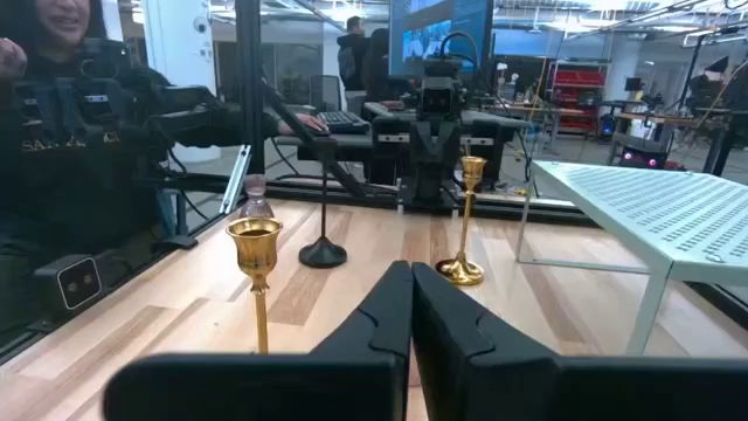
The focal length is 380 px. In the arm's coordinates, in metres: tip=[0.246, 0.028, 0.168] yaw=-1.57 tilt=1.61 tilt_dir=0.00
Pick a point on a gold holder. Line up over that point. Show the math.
Gold holder: at (253, 232)
Going straight down, the gripper lands: below the image
Error right in the image ≈ -0.084 m
Error up in the image ≈ 0.121 m
Image right, in the arm's axes = (cos(yaw), sin(yaw)) = (cos(-1.57), sin(-1.57)) = (0.001, -1.000)
Image up, in the arm's axes = (-sin(yaw), cos(yaw)) = (1.000, 0.001)
Move = error right × image right + error up × image up = -0.084 × (0.001, -1.000) + 0.121 × (1.000, 0.001) = (0.121, 0.084) m
Goal = tip + move = (0.246, 0.028) + (0.121, 0.084) = (0.367, 0.112) m
Length of the move = √(0.121² + 0.084²) = 0.147 m
Lined up to begin with (within 0.02 m)? 0.147 ≥ 0.02, so no
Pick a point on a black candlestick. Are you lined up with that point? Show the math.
Black candlestick: at (323, 255)
Going straight down, the gripper lands: below the image
Error right in the image ≈ -0.072 m
Error up in the image ≈ 0.383 m
Image right, in the arm's axes = (cos(yaw), sin(yaw)) = (cos(-1.57), sin(-1.57)) = (0.001, -1.000)
Image up, in the arm's axes = (-sin(yaw), cos(yaw)) = (1.000, 0.001)
Move = error right × image right + error up × image up = -0.072 × (0.001, -1.000) + 0.383 × (1.000, 0.001) = (0.383, 0.072) m
Goal = tip + move = (0.246, 0.028) + (0.383, 0.072) = (0.629, 0.100) m
Length of the move = √(0.383² + 0.072²) = 0.390 m
Lined up (within 0.02 m)? 0.390 ≥ 0.02, so no
